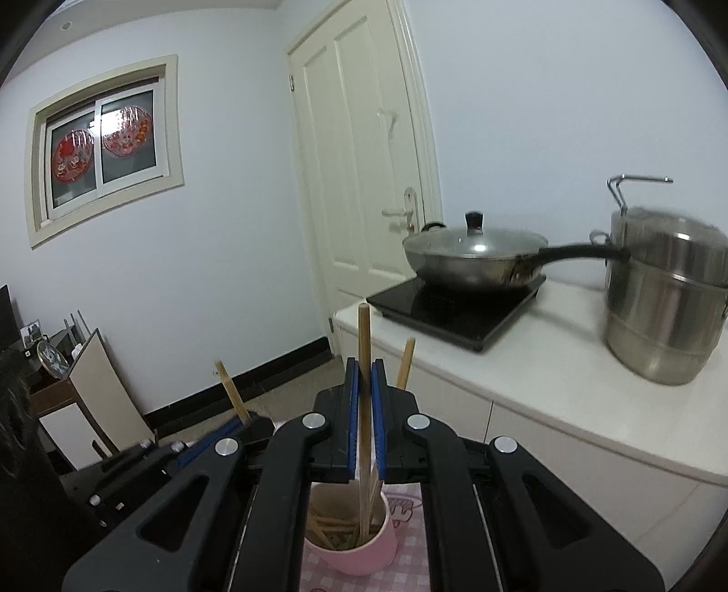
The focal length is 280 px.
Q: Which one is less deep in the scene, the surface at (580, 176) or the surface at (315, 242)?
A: surface at (580, 176)
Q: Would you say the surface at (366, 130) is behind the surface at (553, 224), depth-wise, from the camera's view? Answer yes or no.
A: Yes
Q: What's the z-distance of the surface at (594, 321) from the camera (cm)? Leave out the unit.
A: 42.9
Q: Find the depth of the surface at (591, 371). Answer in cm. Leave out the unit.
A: 31.1
